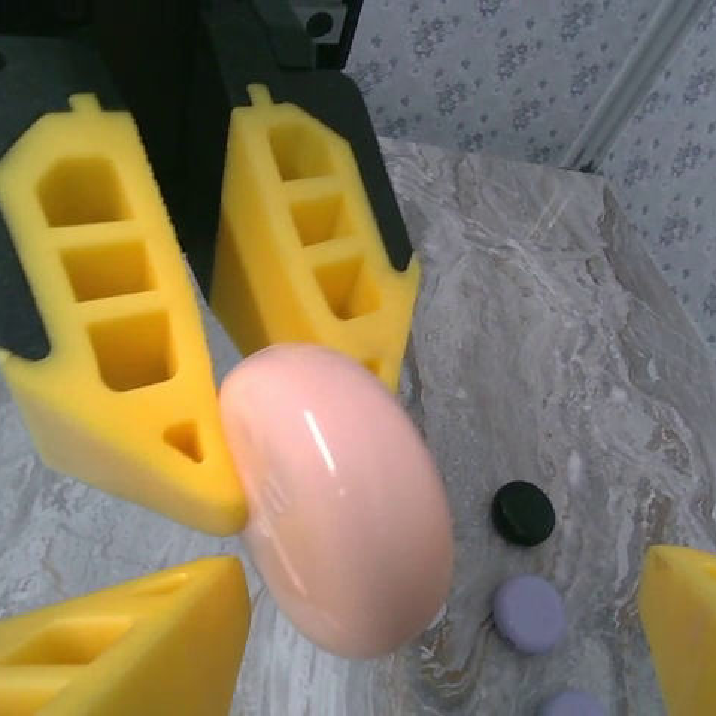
Query: Which direction along each gripper axis, and how far, to get the fingertips on the case seen at x=337, y=515, in cm? A rough figure will do. Answer in a sentence.
Result: I can touch the case seen at x=337, y=515 with my fingertips by moving 1 cm to the left, 3 cm up and 2 cm back.
Query: Which way is the black round disc seen at x=525, y=513 from the gripper, left or right? Answer in a sentence.
Result: To line up with the black round disc seen at x=525, y=513, the gripper must shift right.
Query: I need the approach-axis distance from the fingertips to the black round disc seen at x=525, y=513. Give it in cm. A rough figure will do. Answer in a sentence.
Result: The remaining forward travel before the fingers are even with the black round disc seen at x=525, y=513 is 26 cm.
